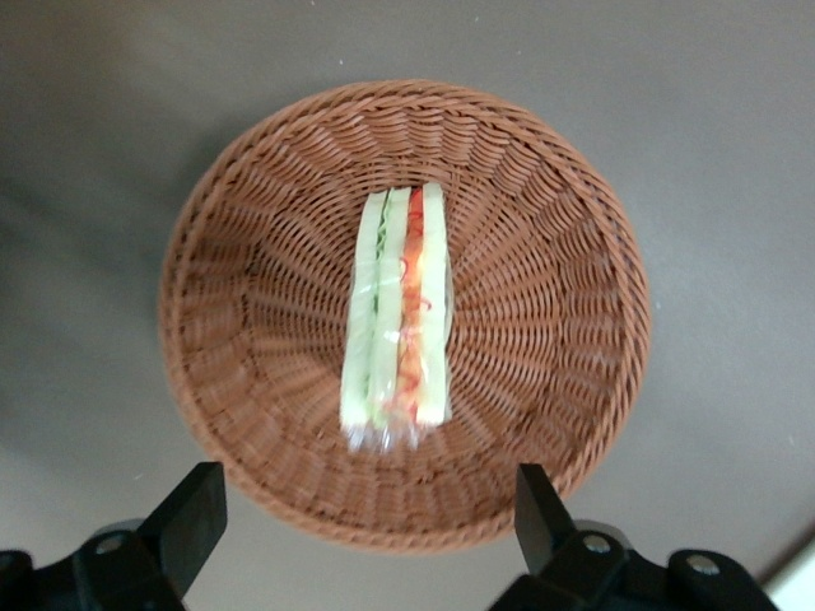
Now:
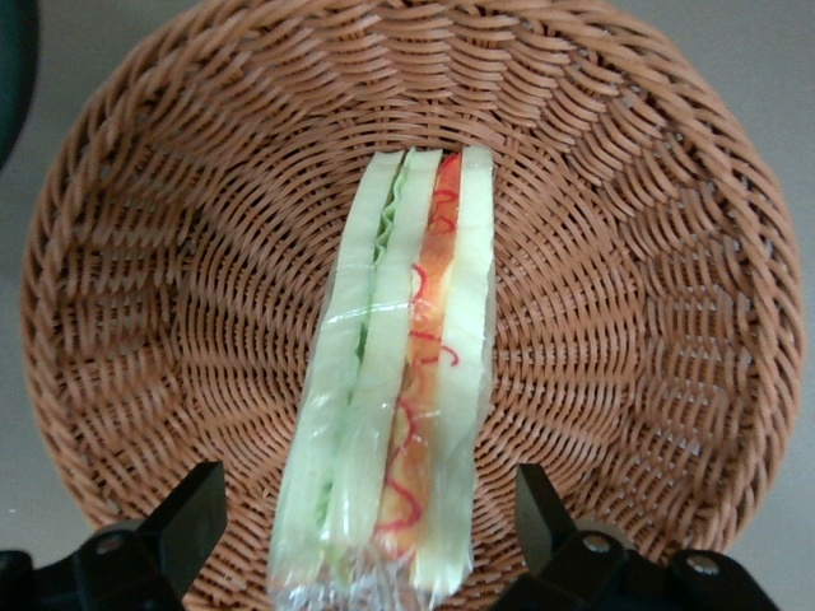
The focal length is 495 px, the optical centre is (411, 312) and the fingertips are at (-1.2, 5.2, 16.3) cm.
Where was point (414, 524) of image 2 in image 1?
[414, 389]
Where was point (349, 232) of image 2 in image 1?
[360, 244]
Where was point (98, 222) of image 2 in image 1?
[203, 257]
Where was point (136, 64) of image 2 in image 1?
[225, 161]
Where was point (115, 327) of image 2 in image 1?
[212, 326]
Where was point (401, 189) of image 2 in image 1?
[388, 214]
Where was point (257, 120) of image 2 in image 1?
[292, 182]
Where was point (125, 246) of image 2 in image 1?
[216, 272]
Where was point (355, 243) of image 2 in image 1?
[364, 250]
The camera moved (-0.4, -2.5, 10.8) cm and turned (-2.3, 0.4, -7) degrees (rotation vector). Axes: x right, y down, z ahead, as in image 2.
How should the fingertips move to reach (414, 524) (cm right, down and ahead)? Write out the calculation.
Same point in image 1: (414, 389)
Lens distortion: small
With the camera's turn undone = (414, 389) rotated by (2.3, -0.4, 7) degrees = (402, 368)
Disparity in y = 368 - 524 = -156 px
Pixels from centre = 368 - 312 = 56 px
Depth = (focal length × move down - pixels from centre × move ahead) / disparity = (495 × (-2.5) - 56 × 10.8) / (-156) = (-1237.5 - 604.8) / (-156) = -1842.3 / (-156) = 11.8 cm
Right of the camera = (x - centre x) × depth / focal length = (414 - 411) × 11.8 / 495 = 0.1 cm
Down from the camera = (y - centre y) × depth / focal length = (524 - 312) × 11.8 / 495 = 5.1 cm
Offset = (right, down, depth) - fingertips = (0.1, 5.1, 11.8) - (-1.2, 5.2, 16.3) = (1.3, -0.1, -4.5) cm
Between the fingers? maybe
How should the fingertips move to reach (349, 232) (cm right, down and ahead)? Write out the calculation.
Same point in image 1: (360, 244)
Lens distortion: small
With the camera's turn undone = (360, 244) rotated by (2.3, -0.4, 7) degrees = (366, 218)
Disparity in x = 366 - 349 = 17 px
Pixels from centre = 366 - 411 = -45 px
Depth = (focal length × move right - pixels from centre × move ahead) / disparity = (495 × (-0.4) - (-45) × 10.8) / 17 = (-198 - (-486)) / 17 = 288 / 17 = 16.9 cm
Right of the camera = (x - centre x) × depth / focal length = (349 - 411) × 16.9 / 495 = -2.1 cm
Down from the camera = (y - centre y) × depth / focal length = (232 - 312) × 16.9 / 495 = -2.7 cm
Offset = (right, down, depth) - fingertips = (-2.1, -2.7, 16.9) - (-1.2, 5.2, 16.3) = (-0.9, -7.9, 0.6) cm
Between the fingers? no
